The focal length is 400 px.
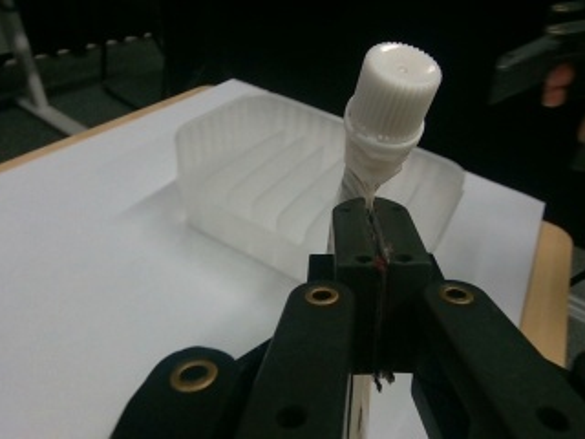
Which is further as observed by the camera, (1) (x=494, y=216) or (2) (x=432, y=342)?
(1) (x=494, y=216)

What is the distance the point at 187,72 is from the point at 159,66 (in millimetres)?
818

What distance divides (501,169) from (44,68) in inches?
83.03

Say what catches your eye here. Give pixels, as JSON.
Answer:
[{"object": "white screw cap", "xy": [392, 85]}]

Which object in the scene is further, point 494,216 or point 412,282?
point 494,216

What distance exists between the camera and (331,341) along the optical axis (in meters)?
0.06

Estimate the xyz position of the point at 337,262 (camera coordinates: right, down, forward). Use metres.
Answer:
(0.009, 0.009, 0.079)

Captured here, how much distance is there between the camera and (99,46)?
226.9 centimetres

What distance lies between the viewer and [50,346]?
28.7cm

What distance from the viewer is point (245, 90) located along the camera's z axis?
63.1 centimetres

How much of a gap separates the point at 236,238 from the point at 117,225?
116 mm

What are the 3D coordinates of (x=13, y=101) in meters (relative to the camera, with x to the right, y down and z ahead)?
(-1.161, -0.494, 1.767)

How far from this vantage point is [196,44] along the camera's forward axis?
1.40 m

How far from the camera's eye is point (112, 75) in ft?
6.74

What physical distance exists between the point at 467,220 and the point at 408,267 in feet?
1.33

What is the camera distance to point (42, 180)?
0.42 metres

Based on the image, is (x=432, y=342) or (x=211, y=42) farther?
(x=211, y=42)

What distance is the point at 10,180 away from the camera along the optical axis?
0.41 m
